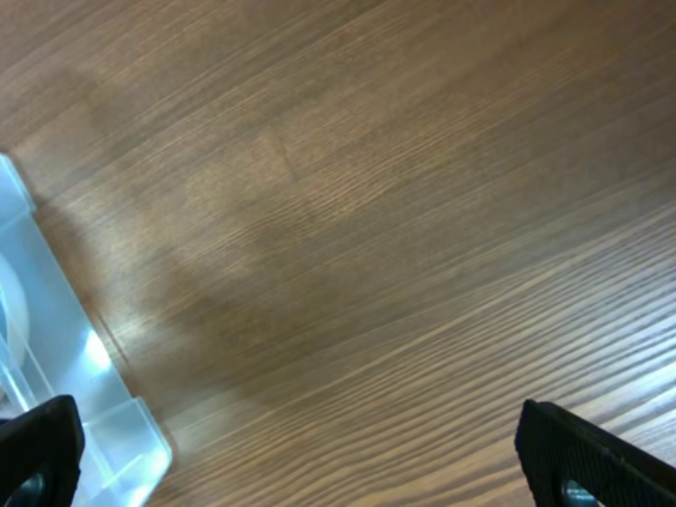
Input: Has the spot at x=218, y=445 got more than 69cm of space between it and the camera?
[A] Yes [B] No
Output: [B] No
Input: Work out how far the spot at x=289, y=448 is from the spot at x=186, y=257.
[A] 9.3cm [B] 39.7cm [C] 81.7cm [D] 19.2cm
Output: [D] 19.2cm
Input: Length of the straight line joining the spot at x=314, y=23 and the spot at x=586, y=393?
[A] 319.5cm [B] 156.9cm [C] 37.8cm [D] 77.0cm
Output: [C] 37.8cm
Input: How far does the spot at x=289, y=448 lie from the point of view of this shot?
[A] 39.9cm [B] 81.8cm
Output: [A] 39.9cm
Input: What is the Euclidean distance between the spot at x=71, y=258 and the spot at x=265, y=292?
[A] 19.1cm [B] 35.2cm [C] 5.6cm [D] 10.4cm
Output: [A] 19.1cm
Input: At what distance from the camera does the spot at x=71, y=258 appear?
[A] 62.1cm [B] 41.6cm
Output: [B] 41.6cm
